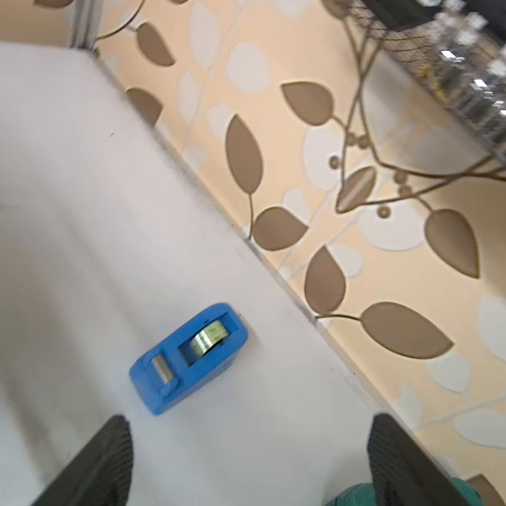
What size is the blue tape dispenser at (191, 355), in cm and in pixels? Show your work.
True size ~ 12.2 cm
Opposite edges: (139, 394), (240, 321)
Size in pixels = sqrt((240 - 139)**2 + (394 - 321)**2) = 125 px
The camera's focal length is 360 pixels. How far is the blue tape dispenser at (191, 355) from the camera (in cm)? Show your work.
Depth = focal length * true size / size in pixels = 360 * 12.2 / 125 = 35.1 cm
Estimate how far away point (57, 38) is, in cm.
71.9
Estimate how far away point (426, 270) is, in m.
0.439
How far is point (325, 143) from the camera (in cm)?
47.8
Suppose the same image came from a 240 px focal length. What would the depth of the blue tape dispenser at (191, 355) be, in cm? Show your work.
Depth = focal length * true size / size in pixels = 240 * 12.2 / 125 = 23.4 cm
